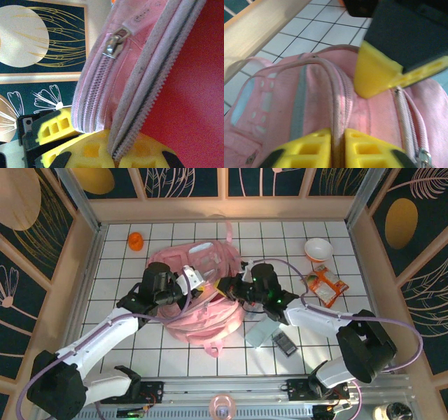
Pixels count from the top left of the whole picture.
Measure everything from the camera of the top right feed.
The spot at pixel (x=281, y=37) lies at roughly 50.9 cm from the camera.
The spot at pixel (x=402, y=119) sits 9.8 cm from the camera.
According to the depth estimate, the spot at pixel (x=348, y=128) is 8.8 cm from the camera.
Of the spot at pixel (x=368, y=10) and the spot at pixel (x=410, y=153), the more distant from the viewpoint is the spot at pixel (x=368, y=10).
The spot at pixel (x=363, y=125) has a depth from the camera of 10.0 cm.
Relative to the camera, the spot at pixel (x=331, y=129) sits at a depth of 8.2 cm.
